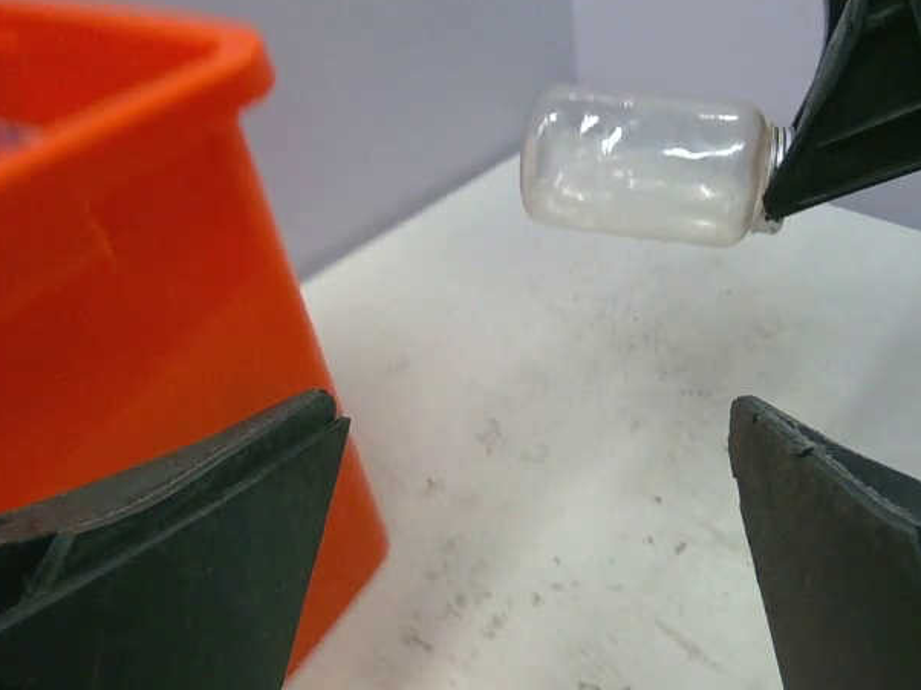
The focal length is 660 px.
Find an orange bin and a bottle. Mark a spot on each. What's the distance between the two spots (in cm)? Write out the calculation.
Orange bin: pixel (112, 334), depth ~ 26.1 cm
Bottle: pixel (644, 169), depth ~ 30.6 cm
Gap across the image ~ 23.1 cm
Depth gap = 30.6 - 26.1 = 4.5 cm
Distance = sqrt(gap across the image**2 + depth gap**2) = sqrt(23.1**2 + 4.5**2) = 23.5 cm
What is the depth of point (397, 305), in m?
0.746
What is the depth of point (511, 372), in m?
0.650
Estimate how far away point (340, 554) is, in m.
0.456
